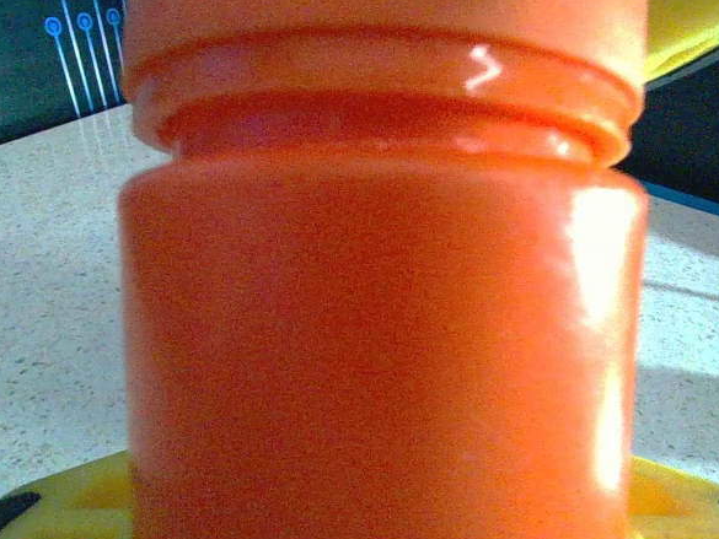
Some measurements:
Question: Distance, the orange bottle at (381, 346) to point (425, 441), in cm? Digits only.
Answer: 0.9

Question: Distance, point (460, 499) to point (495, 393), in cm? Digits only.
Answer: 1.0

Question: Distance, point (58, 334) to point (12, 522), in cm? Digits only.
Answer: 27.8

